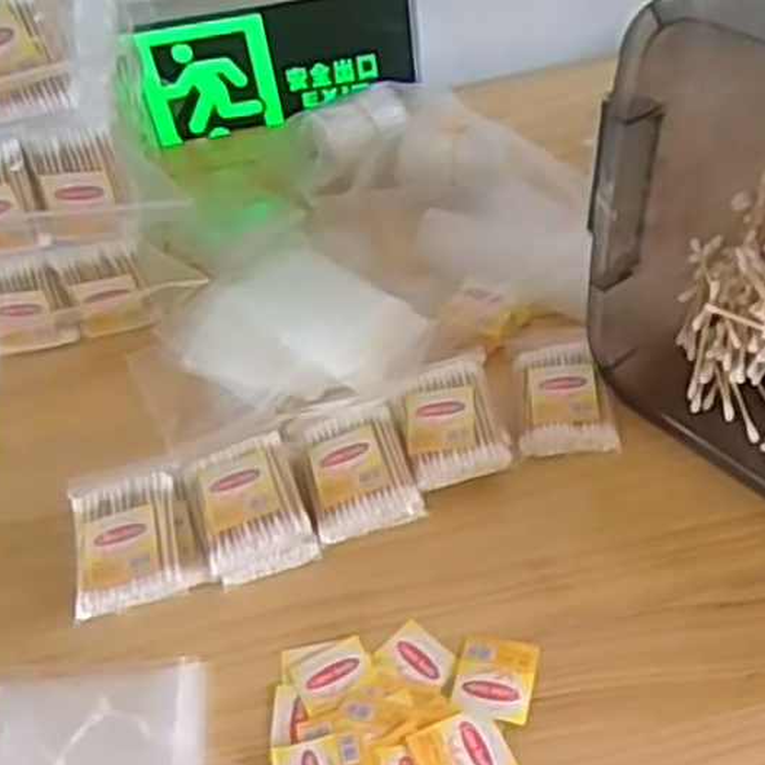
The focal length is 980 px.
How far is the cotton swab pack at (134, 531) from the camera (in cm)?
53.6
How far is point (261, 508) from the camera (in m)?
0.53
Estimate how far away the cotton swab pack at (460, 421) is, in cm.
56.7
